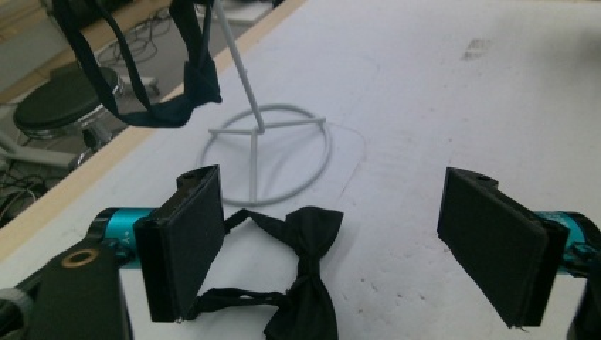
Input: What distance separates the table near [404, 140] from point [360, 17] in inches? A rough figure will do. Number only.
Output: 11
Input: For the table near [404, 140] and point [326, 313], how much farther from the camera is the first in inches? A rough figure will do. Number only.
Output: 4
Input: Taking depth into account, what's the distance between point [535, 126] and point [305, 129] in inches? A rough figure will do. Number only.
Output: 8
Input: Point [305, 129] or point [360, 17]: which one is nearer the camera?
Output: point [305, 129]
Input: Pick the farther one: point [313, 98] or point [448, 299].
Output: point [313, 98]
